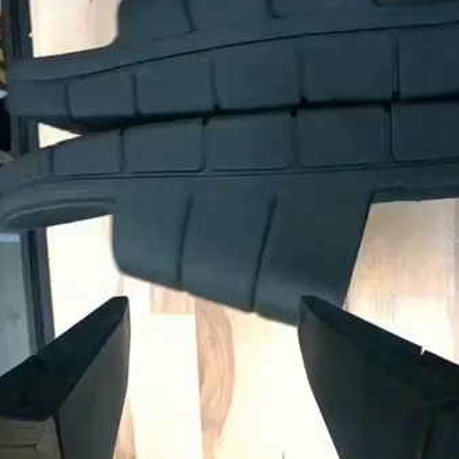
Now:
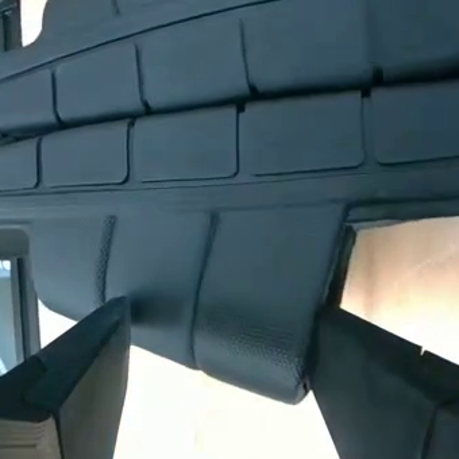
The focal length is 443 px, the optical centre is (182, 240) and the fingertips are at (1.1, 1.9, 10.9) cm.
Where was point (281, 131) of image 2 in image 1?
[326, 133]
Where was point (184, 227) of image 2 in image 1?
[250, 208]
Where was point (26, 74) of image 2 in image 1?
[106, 73]
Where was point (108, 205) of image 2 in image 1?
[185, 189]
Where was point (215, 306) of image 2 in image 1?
[274, 268]
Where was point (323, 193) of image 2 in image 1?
[355, 182]
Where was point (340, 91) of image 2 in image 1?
[367, 105]
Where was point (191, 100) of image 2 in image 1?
[254, 105]
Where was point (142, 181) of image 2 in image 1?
[215, 169]
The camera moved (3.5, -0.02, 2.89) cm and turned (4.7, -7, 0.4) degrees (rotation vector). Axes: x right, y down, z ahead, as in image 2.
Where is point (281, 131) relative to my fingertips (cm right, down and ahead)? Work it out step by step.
In image 1: (326, 133)
Lens distortion: small
Without the rotation = (326, 133) rotated by (-4.7, 7, -0.4) degrees = (385, 165)
Disparity in x = 385 - 281 = 104 px
Pixels from centre = 385 - 182 = 203 px
Depth = (focal length * move right - pixels from centre * move ahead) / disparity = (443 * 3.5 - 203 * 2.89) / 104 = (1550.5 - 586.67) / 104 = 963.83 / 104 = 9.3 cm
Right of the camera = (x - centre x) * depth / focal length = (281 - 182) * 9.3 / 443 = 2.1 cm
Down from the camera = (y - centre y) * depth / focal length = (131 - 240) * 9.3 / 443 = -2.3 cm
From the fingertips = (right, down, depth) - fingertips = (2.1, -2.3, 9.3) - (1.1, 1.9, 10.9) = (1.0, -4.2, -1.6) cm
Between the fingers? no
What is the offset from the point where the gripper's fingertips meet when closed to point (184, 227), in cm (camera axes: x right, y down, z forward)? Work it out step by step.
In image 1: (250, 208)
Lens distortion: small
Without the rotation = (250, 208) rotated by (-4.7, 7, -0.4) degrees = (306, 243)
Disparity in x = 306 - 184 = 122 px
Pixels from centre = 306 - 182 = 124 px
Depth = (focal length * move right - pixels from centre * move ahead) / disparity = (443 * 3.5 - 124 * 2.89) / 122 = (1550.5 - 358.36) / 122 = 1192.14 / 122 = 9.8 cm
Right of the camera = (x - centre x) * depth / focal length = (184 - 182) * 9.8 / 443 = 0.0 cm
Down from the camera = (y - centre y) * depth / focal length = (227 - 240) * 9.8 / 443 = -0.3 cm
From the fingertips = (right, down, depth) - fingertips = (0.0, -0.3, 9.8) - (1.1, 1.9, 10.9) = (-1.1, -2.2, -1.1) cm
Between the fingers? no
